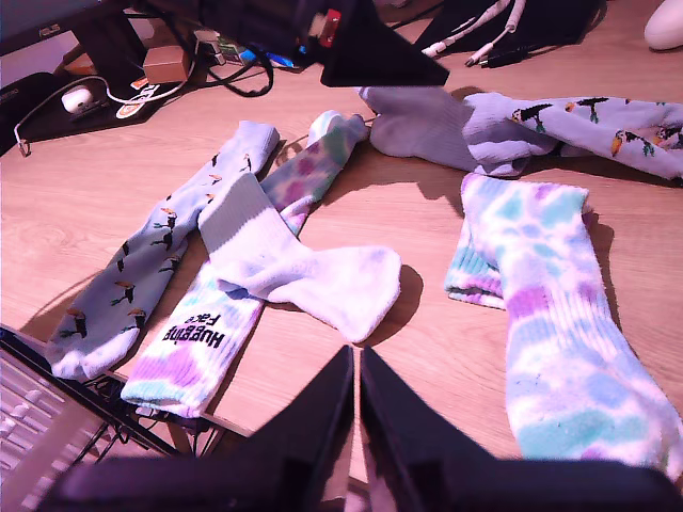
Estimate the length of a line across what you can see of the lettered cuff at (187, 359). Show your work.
True size: about 9.3 cm
Endpoints: (156, 408), (230, 293)
Size in pixels = sqrt((230 - 156)^2 + (408 - 293)^2) = 137 px
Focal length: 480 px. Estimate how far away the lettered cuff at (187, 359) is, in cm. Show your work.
Depth = focal length * true size / size in pixels = 480 * 9.3 / 137 = 32.6 cm
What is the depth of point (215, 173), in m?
0.495
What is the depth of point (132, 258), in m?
0.404
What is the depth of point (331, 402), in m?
0.096
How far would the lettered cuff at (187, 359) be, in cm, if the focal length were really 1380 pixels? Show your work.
Depth = focal length * true size / size in pixels = 1380 * 9.3 / 137 = 93.7 cm
